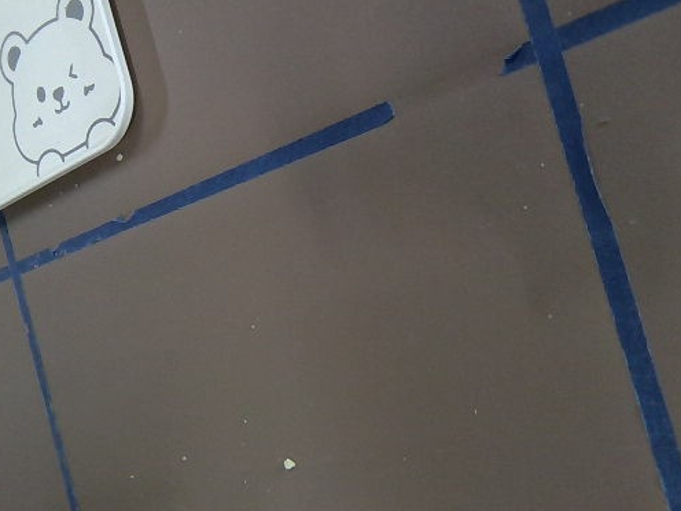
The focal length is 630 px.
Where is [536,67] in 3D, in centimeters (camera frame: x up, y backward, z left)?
(7.7, -26.3, -8.1)

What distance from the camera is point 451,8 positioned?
27.7 centimetres

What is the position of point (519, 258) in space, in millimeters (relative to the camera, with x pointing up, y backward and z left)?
(-1, -276, -77)

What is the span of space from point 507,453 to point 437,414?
1.39 inches

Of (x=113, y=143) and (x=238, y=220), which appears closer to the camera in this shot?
(x=238, y=220)

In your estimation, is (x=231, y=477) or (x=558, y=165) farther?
(x=231, y=477)

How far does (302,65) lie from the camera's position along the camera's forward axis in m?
0.32

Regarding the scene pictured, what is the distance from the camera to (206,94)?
0.35 meters

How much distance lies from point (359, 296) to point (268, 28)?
0.15 metres

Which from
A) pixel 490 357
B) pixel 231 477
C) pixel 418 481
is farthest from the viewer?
pixel 231 477

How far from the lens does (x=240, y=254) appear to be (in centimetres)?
35.3

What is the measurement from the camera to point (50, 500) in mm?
474

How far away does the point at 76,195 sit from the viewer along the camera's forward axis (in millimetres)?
417

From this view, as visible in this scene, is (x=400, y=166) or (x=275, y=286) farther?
(x=275, y=286)

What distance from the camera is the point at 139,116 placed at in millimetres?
379

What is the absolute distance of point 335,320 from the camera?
327 millimetres

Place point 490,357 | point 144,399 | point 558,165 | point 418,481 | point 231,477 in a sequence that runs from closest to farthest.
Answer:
point 558,165 → point 490,357 → point 418,481 → point 231,477 → point 144,399

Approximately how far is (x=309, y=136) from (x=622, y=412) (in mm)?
189

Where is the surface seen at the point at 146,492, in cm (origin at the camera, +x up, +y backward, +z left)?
(-15.6, -41.7, 12.8)

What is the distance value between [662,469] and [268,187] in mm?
221

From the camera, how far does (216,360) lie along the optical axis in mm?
372

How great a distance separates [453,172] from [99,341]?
27.1 centimetres

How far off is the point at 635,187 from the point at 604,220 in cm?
1.7
